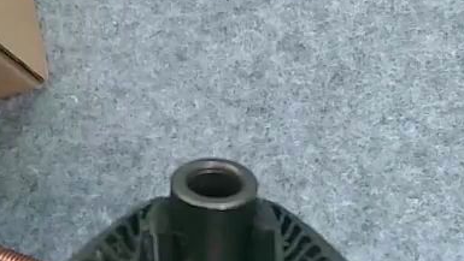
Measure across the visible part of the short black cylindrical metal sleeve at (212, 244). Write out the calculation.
True size ≈ 1.6 cm
Endpoints: (174, 239), (247, 249)
Size in pixels = sqrt((247 - 174)^2 + (249 - 239)^2) = 74 px
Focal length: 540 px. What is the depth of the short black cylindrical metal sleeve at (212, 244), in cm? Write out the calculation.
Depth = focal length * true size / size in pixels = 540 * 1.6 / 74 = 11.7 cm
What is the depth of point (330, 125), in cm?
19.9
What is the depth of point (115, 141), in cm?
20.2
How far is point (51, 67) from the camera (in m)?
0.21
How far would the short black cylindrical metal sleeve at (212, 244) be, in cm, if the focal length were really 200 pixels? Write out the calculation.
Depth = focal length * true size / size in pixels = 200 * 1.6 / 74 = 4.3 cm
